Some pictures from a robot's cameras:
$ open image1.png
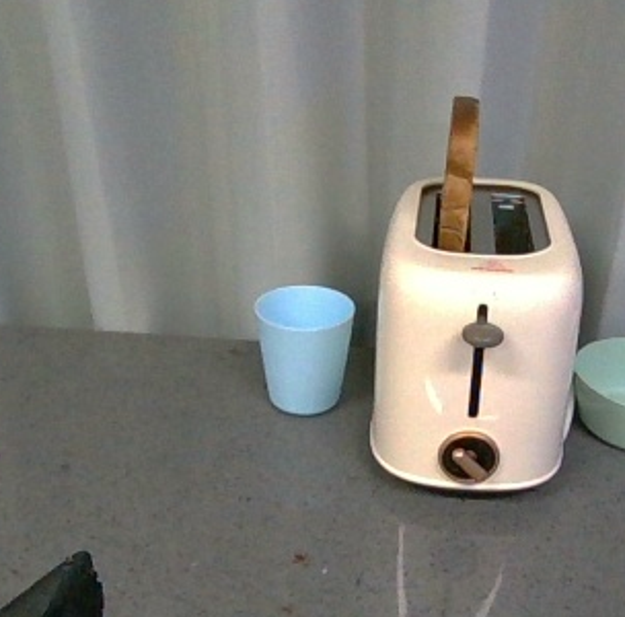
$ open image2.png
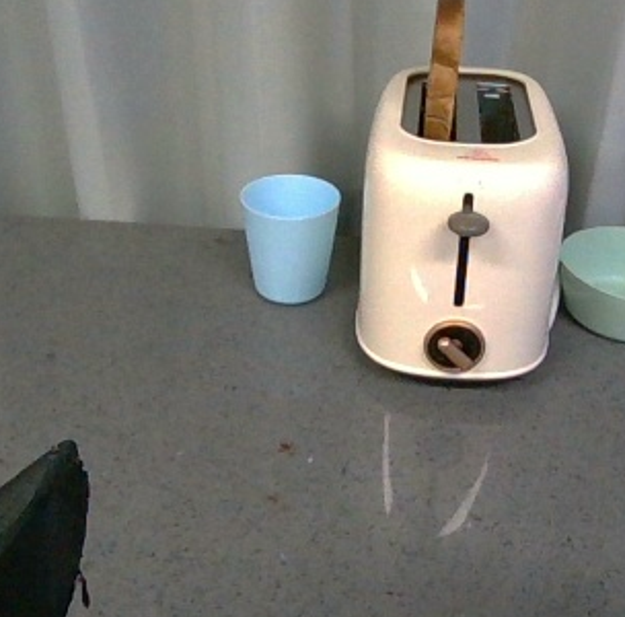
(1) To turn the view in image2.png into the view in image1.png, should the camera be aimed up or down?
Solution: up
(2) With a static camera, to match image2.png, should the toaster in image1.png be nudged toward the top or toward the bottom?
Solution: toward the top
